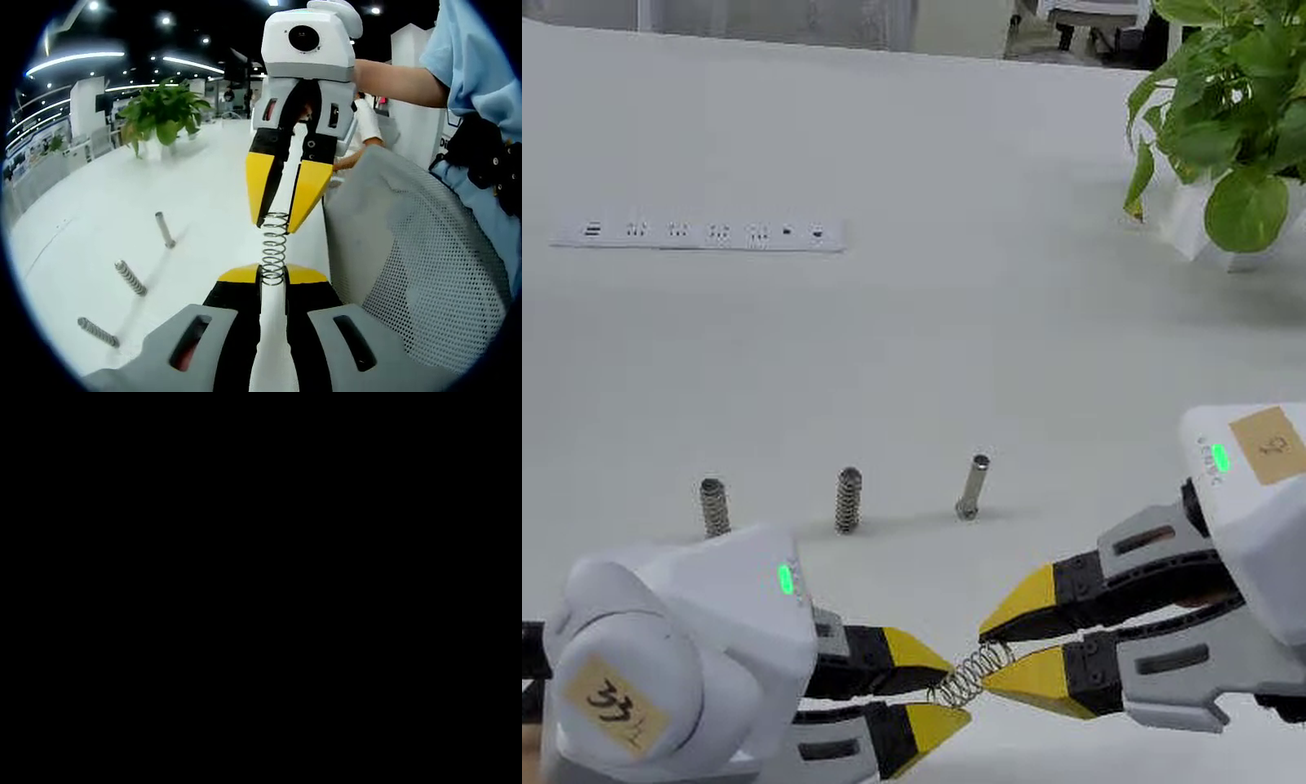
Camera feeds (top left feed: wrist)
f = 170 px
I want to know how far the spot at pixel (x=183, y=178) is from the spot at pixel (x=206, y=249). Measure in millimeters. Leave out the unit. 268
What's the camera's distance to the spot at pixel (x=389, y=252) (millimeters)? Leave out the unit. 166
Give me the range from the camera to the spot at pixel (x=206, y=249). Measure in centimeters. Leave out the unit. 23
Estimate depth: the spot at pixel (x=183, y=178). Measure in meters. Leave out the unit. 0.43
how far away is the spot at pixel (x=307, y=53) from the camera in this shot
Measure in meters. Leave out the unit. 0.10
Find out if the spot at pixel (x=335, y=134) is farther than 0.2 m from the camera No.
